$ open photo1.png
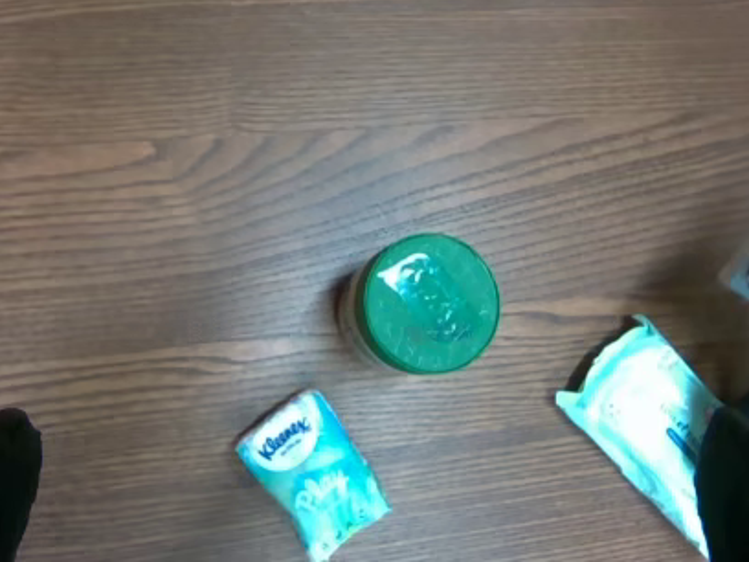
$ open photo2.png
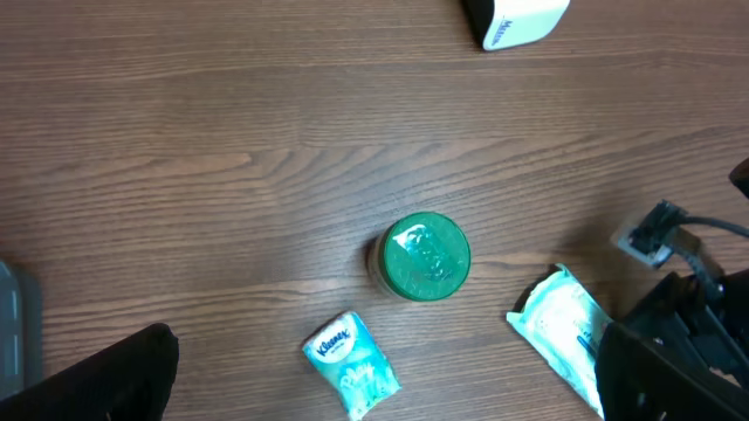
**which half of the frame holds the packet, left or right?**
right

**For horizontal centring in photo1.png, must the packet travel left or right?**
left

